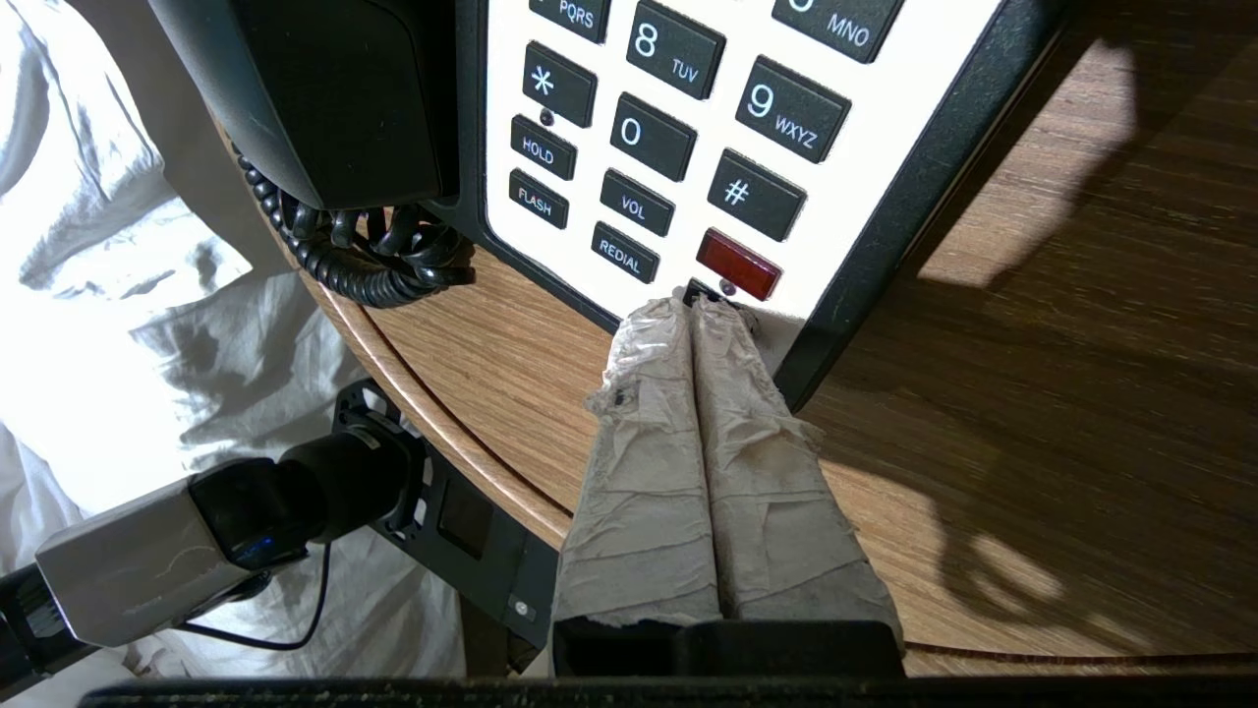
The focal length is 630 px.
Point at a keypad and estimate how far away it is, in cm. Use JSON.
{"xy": [688, 118], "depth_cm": 9.8}
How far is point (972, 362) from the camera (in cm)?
13.0
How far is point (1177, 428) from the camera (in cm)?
11.4
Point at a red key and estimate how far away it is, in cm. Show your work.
Position in the image: (740, 265)
Opposite edges: (701, 243), (774, 287)
Apparent size = sqrt((774 - 701)^2 + (287 - 243)^2) = 85 px
Physical size: about 1.5 cm
Distance from the camera = focal length * physical size / apparent size = 630 * 1.5 / 85 = 11.1 cm
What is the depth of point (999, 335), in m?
0.125
